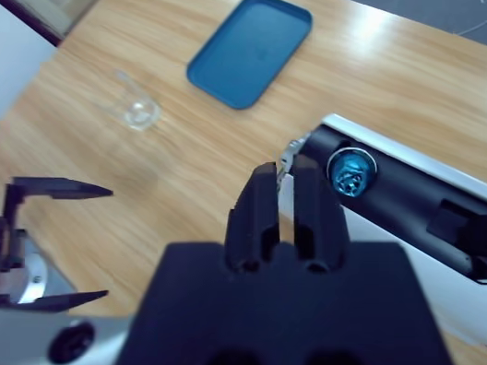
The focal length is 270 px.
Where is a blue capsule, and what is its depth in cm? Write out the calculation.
Pixel: (352, 167)
Opposite edges: (330, 160), (372, 181)
Apparent size = sqrt((372 - 330)**2 + (181 - 160)**2) = 47 px
Physical size ~ 3.3 cm
Depth = focal length * physical size / apparent size = 270 * 3.3 / 47 = 19.0 cm
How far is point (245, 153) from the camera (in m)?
0.470
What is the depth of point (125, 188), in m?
0.494
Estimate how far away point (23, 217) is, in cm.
52.1
